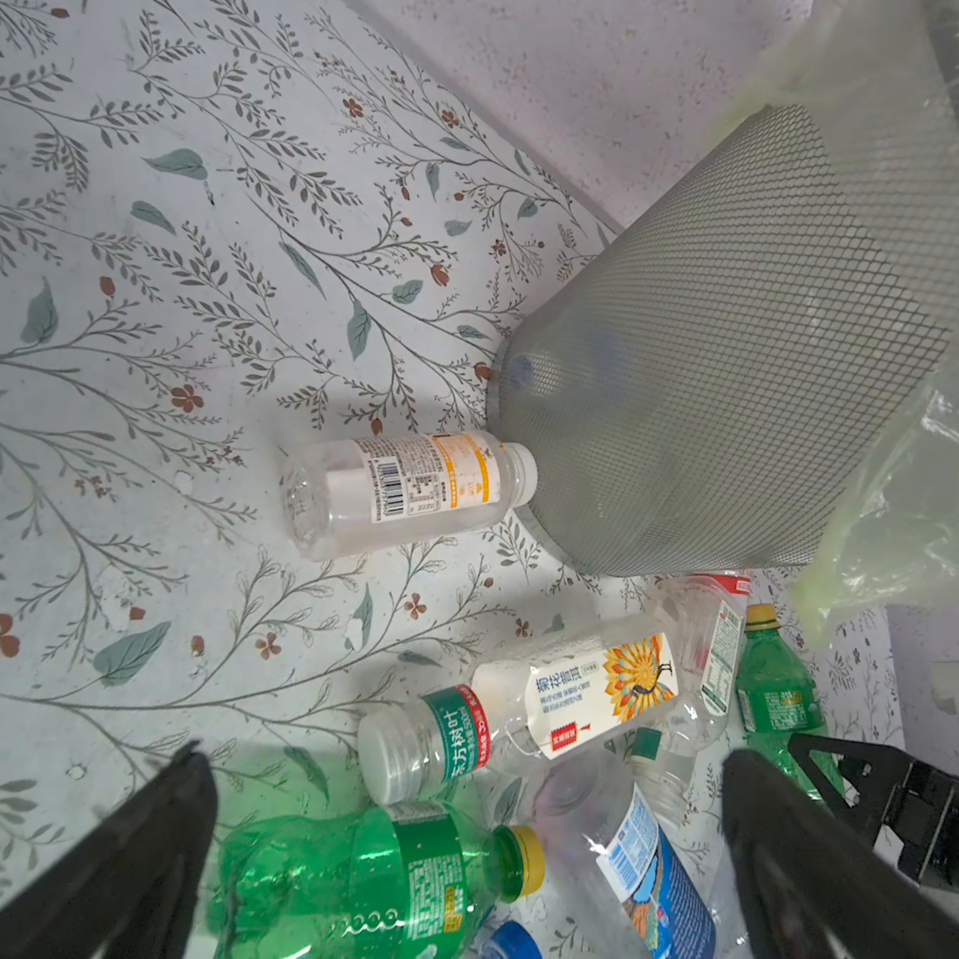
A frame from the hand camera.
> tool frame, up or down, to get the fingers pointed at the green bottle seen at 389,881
Down
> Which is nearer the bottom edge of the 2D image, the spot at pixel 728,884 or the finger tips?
The spot at pixel 728,884
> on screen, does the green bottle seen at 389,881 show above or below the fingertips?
Below
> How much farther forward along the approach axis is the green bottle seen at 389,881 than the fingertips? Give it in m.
Approximately 0.070m
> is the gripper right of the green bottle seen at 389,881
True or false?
True
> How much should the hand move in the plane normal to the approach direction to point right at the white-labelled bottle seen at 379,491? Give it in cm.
Left: 4.5cm, then down: 3.8cm
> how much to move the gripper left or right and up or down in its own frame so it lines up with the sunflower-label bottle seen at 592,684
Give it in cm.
Right: 6.9cm, then down: 14.9cm
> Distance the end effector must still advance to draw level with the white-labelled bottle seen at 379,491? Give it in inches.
Approximately 6.9in
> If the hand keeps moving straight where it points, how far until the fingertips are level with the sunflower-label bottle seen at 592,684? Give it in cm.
Approximately 16.1cm
